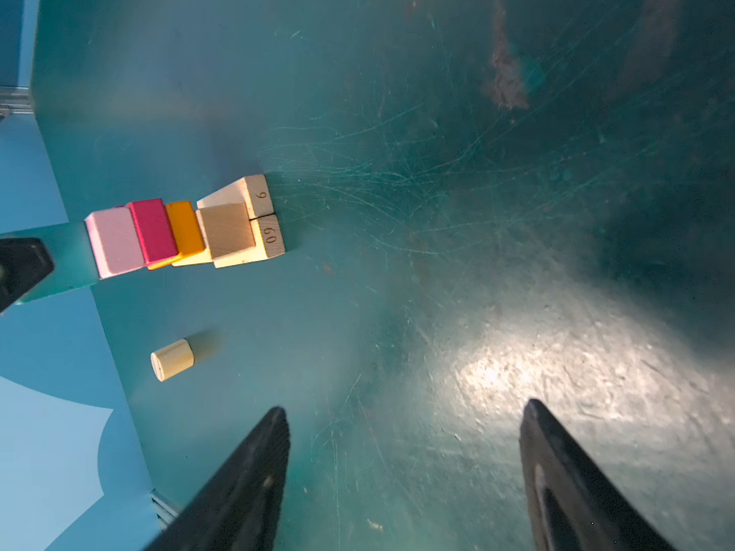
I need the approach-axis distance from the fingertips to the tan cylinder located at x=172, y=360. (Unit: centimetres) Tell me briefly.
20.1 centimetres ahead.

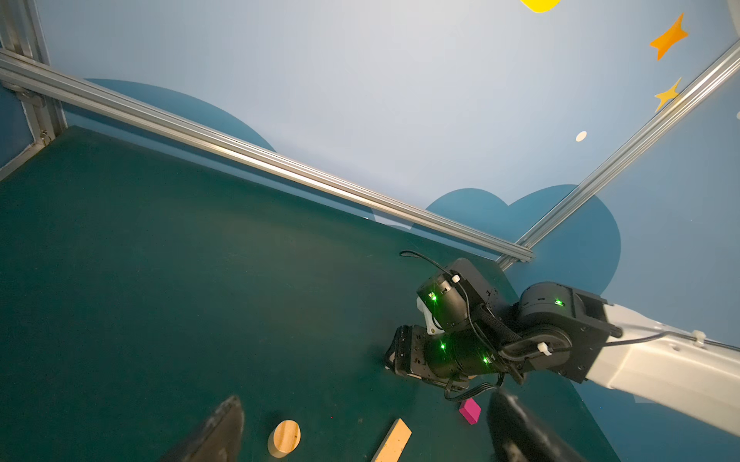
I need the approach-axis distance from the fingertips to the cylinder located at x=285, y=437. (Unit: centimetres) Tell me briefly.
10.9 centimetres ahead.

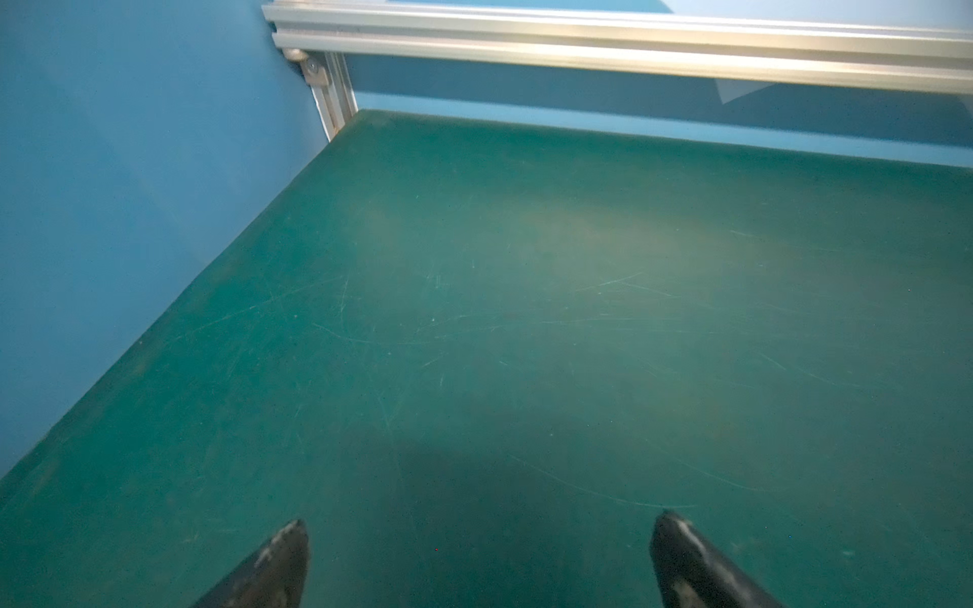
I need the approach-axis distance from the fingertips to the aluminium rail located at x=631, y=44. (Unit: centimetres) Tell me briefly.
26.5 centimetres ahead.

